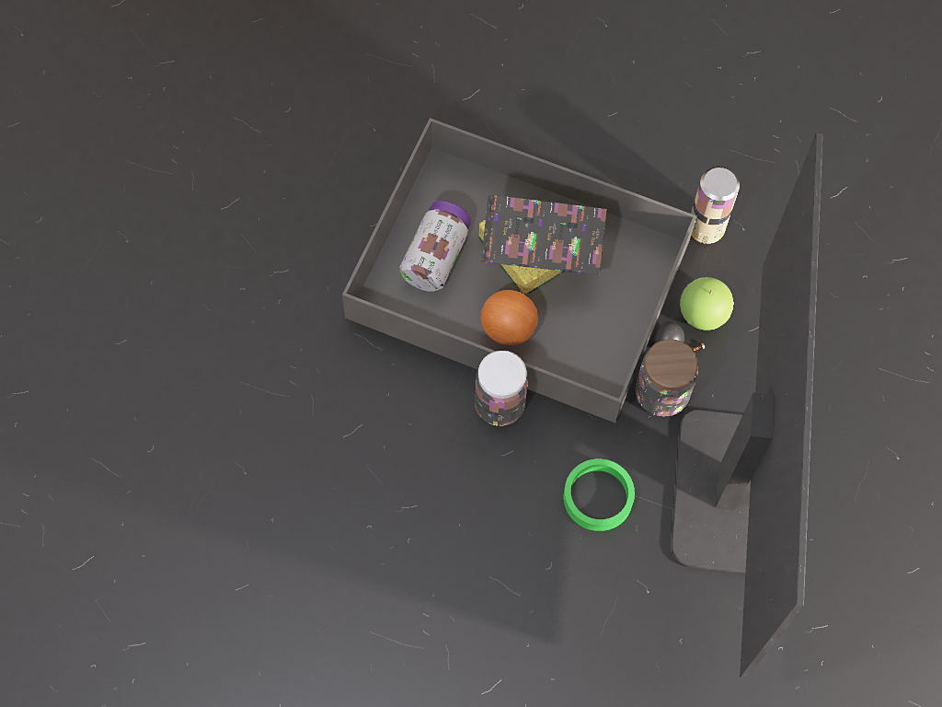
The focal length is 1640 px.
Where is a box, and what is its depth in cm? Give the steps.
Location: (543, 235)
Endpoints: (485, 228), (603, 241)
Size in the image = √((603 − 485)² + (241 − 228)²) = 119 px
True size ≈ 16.8 cm
Depth = focal length × true size ÷ size in the image = 1640 × 16.8 ÷ 119 = 231.5 cm
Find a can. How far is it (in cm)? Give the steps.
Location: (714, 203)
Endpoints: (694, 199), (731, 210)
Size in the image = √((731 − 694)² + (210 − 199)²) = 39 px
True size ≈ 5.2 cm
Depth = focal length × true size ÷ size in the image = 1640 × 5.2 ÷ 39 = 218.7 cm
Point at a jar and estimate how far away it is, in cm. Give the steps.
Location: (667, 377)
Endpoints: (640, 370), (694, 385)
Size in the image = √((694 − 640)² + (385 − 370)²) = 56 px
True size ≈ 7.1 cm
Depth = focal length × true size ÷ size in the image = 1640 × 7.1 ÷ 56 = 207.9 cm
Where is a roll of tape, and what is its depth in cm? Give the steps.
Location: (608, 469)
Endpoints: (599, 459), (599, 530)
Size in the image = 530 − 459 = 71 px
True size ≈ 9.7 cm
Depth = focal length × true size ÷ size in the image = 1640 × 9.7 ÷ 71 = 224.1 cm
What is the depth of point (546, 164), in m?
2.286
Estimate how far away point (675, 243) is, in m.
2.318
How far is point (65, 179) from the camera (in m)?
2.348
